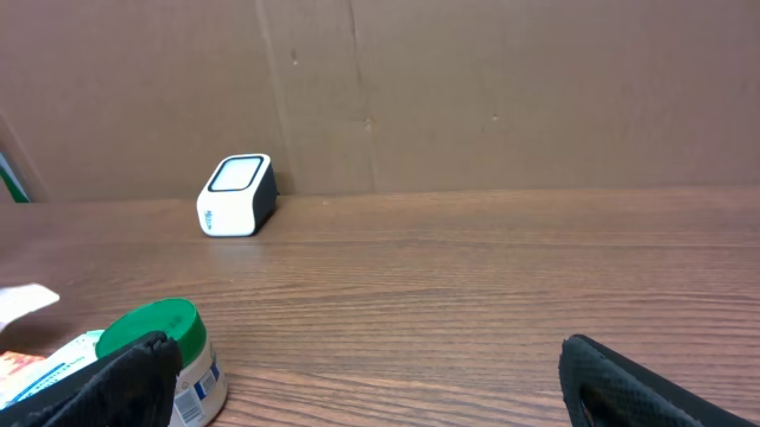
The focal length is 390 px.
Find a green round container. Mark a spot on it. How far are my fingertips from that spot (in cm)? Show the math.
Where the fingertips would meet: pixel (375, 353), depth ≈ 9.5 cm
Green round container: pixel (170, 316), depth ≈ 27.5 cm
Forward = object depth - fingertip depth = 27.5 - 9.5 = 18.0 cm
Right of the fingertips ≈ -14.8 cm
Down from the fingertips ≈ 4.0 cm
Straight-line distance = sqrt(forward^2 + right^2 + down^2) = sqrt(18.0^2 + (-14.8)^2 + 4.0^2) = 23.6 cm
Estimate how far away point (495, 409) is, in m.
0.274
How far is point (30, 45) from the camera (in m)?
0.687
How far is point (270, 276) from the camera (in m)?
0.462
